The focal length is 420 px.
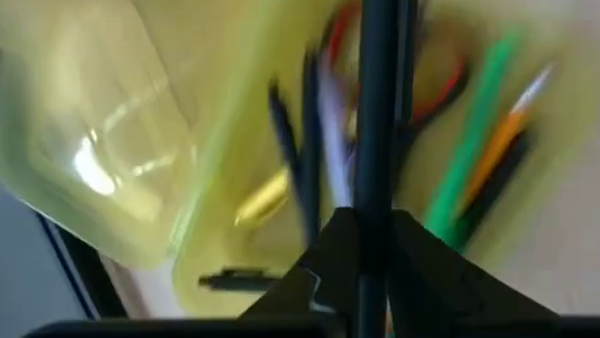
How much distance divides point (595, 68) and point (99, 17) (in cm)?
29.3

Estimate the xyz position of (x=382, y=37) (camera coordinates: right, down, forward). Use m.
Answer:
(0.019, -0.030, 0.093)

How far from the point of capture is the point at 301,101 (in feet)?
0.712

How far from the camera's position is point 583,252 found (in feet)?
0.637

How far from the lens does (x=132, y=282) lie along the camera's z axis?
32.8 cm

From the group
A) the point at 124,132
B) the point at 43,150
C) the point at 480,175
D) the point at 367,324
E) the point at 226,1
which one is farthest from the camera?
the point at 43,150

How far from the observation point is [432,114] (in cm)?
20.6

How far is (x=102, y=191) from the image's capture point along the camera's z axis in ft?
1.055

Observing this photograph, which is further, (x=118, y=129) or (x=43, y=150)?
(x=43, y=150)

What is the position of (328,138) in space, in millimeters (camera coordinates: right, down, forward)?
(14, -15, 210)

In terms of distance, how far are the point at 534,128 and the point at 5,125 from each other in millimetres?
360

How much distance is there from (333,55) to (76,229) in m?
0.231

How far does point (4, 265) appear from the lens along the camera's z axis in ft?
1.204

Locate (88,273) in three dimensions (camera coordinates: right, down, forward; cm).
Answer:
(-15.8, 7.8, 33.1)

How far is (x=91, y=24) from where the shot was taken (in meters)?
0.292

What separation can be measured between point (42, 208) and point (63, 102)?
79 millimetres

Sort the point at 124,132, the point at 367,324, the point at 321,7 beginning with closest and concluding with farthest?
the point at 367,324 < the point at 321,7 < the point at 124,132

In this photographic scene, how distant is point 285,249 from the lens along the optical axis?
26.5cm

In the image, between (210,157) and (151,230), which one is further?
(151,230)

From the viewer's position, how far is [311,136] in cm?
21.4

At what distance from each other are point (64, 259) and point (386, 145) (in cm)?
31.5

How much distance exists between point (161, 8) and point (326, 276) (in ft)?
0.808

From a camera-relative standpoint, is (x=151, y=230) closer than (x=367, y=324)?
No
